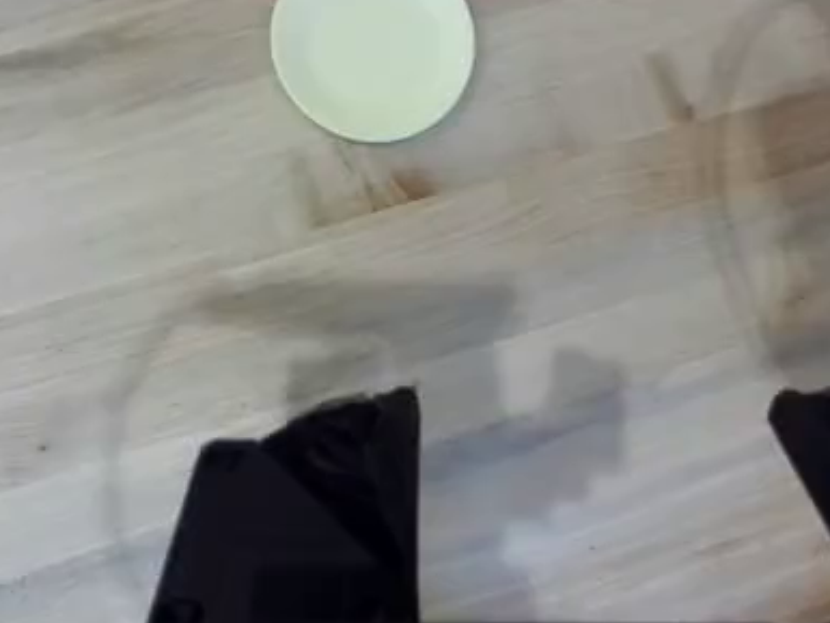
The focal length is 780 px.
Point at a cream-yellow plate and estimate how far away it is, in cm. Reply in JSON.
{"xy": [374, 48], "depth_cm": 44.6}
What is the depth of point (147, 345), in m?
0.439
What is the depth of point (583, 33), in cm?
46.3
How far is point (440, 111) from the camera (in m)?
0.446
